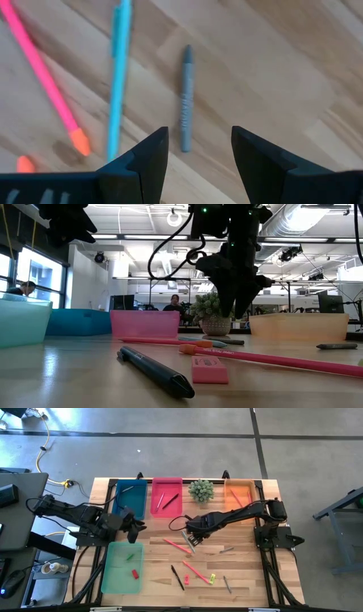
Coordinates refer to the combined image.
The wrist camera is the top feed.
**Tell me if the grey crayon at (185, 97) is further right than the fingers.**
No

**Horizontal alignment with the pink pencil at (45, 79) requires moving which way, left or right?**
Left, that's it.

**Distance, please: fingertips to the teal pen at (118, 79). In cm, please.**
The fingertips are 8.5 cm from the teal pen at (118, 79).

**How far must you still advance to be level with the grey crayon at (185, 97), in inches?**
2.0 in forward.

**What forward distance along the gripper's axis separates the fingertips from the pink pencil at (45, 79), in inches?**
It's 2.1 in.

